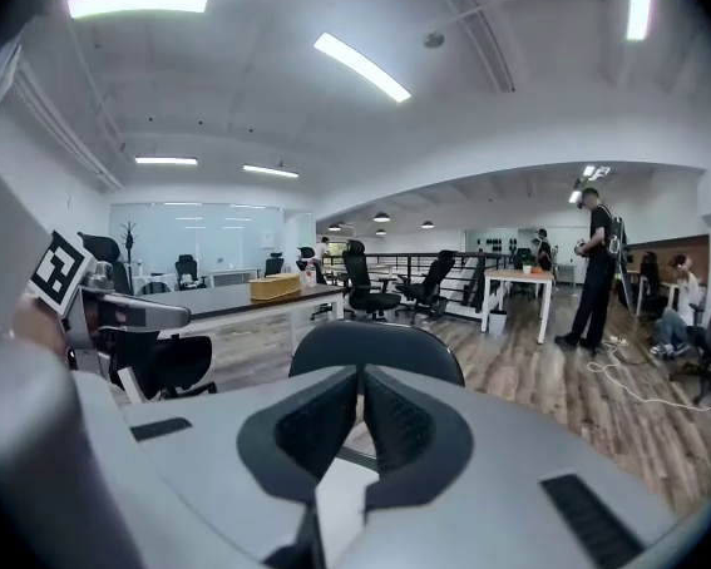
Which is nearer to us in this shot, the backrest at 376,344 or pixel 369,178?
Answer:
the backrest at 376,344
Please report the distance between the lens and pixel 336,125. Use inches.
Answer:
121.4 in
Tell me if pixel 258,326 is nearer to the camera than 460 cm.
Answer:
yes
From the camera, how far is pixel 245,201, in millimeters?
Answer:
4089 mm
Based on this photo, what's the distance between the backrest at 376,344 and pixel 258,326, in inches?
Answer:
97.3 in
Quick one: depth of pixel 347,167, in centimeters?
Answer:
403.2 cm
